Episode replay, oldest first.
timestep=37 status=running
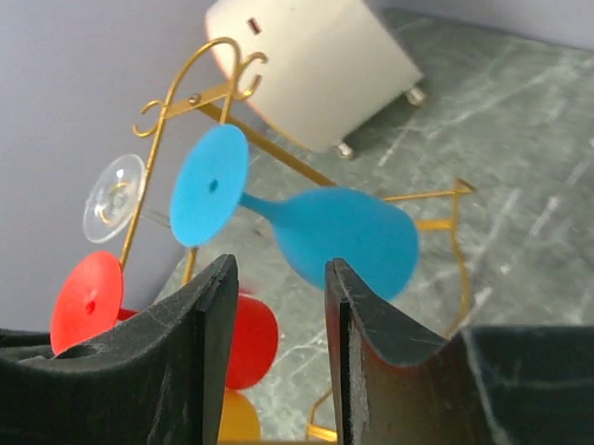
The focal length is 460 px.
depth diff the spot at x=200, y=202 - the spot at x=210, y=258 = -21.5 in.
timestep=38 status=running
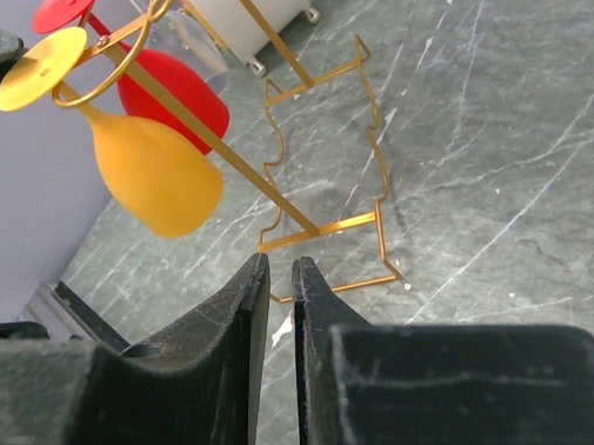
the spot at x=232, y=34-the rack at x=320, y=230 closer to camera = The rack at x=320, y=230.
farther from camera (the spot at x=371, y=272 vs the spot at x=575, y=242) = The spot at x=371, y=272.
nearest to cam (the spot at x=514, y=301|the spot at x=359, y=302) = The spot at x=514, y=301.
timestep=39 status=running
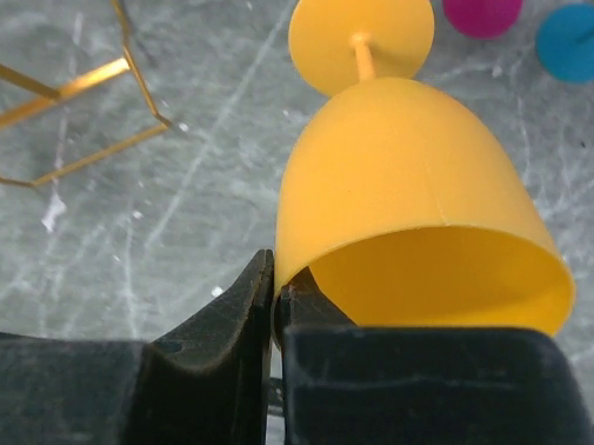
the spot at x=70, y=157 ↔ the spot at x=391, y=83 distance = 15.2 in.
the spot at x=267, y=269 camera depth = 5.1 in.
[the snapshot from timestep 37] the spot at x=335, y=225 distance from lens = 12.3 in.
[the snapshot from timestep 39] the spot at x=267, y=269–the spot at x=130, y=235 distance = 13.7 in.
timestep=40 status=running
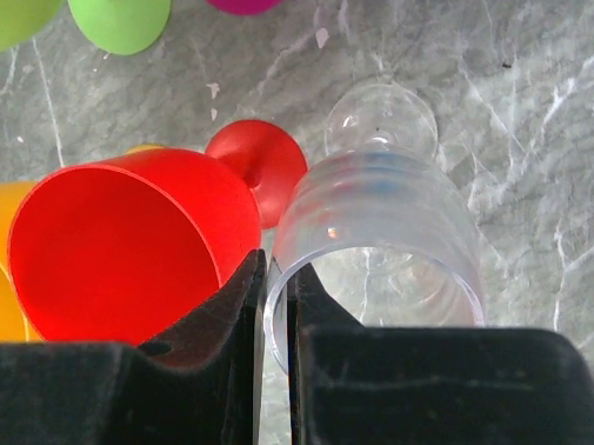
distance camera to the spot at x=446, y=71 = 10.3 in.
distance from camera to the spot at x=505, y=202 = 11.0 in.
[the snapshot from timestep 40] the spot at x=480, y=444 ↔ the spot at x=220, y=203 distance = 5.6 in.
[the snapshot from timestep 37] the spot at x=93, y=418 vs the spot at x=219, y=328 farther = The spot at x=219, y=328.
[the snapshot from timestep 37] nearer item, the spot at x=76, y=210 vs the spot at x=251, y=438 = The spot at x=251, y=438.
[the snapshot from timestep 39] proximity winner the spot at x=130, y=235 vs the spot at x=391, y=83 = The spot at x=391, y=83.
